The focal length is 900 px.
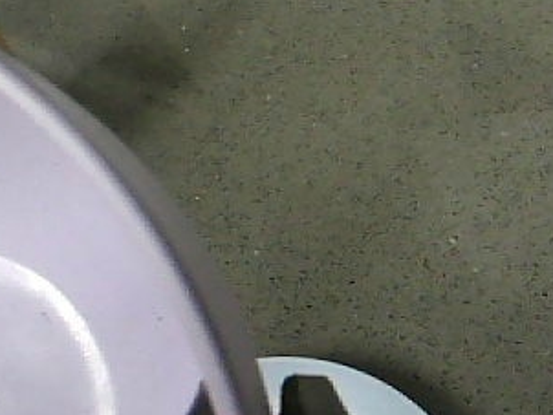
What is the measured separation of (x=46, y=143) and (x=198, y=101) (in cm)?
50.8

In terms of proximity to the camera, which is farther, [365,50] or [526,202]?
[365,50]

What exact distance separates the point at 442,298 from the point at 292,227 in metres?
0.106

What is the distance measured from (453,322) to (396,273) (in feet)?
0.148

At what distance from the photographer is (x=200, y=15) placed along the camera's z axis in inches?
27.26

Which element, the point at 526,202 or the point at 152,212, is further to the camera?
the point at 526,202

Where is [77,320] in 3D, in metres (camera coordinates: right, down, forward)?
(-0.032, 0.019, 0.146)

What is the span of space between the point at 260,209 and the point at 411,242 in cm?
10.0

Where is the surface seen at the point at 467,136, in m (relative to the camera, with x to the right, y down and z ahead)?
(0.112, -0.041, 0.526)

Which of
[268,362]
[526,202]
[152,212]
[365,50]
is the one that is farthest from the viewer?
[365,50]

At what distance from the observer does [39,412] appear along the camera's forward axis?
0.495ft

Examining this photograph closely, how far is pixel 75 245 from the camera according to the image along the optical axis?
137 mm

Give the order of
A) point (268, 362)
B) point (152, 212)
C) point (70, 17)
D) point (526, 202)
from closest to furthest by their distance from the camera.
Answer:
point (152, 212) → point (268, 362) → point (526, 202) → point (70, 17)

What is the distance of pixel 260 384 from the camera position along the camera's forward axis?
0.329 ft

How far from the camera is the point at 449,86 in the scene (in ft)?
1.822

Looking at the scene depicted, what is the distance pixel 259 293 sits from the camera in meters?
0.507

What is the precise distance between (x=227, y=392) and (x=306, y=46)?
55.4 cm

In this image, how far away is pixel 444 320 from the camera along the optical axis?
455 mm

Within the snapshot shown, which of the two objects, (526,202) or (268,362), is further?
(526,202)

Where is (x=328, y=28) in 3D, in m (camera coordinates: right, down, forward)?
(0.037, -0.124, 0.631)

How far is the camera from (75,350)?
14.8 centimetres

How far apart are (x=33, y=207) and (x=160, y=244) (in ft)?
0.157

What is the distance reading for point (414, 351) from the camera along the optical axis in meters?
0.450
